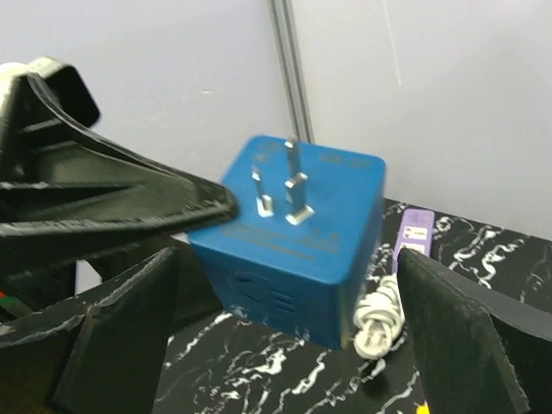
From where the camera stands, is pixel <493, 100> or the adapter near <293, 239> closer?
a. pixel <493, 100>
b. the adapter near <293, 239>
b.
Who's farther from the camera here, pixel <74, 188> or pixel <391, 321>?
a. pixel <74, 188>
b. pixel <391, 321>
b.
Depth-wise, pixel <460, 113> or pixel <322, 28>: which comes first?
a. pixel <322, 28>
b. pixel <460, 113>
b.
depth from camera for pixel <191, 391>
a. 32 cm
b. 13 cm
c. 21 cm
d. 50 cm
d.
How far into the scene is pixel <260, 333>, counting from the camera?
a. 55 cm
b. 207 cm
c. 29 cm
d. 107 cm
a.
